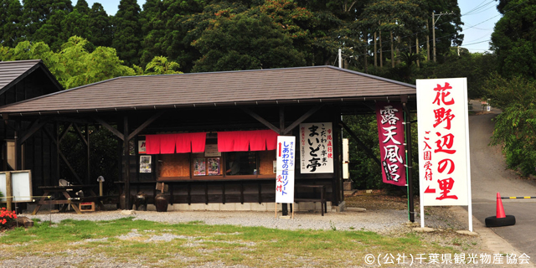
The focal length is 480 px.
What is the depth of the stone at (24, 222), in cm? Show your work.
Opposite edges: (15, 220), (33, 222)
Physical span ≈ 41.0 cm
Span in the image = √((33 - 15)² + (222 - 220)²) = 18 px
Depth = focal length · physical span / span in the image = 480 · 41.0 / 18 = 1093.3 cm
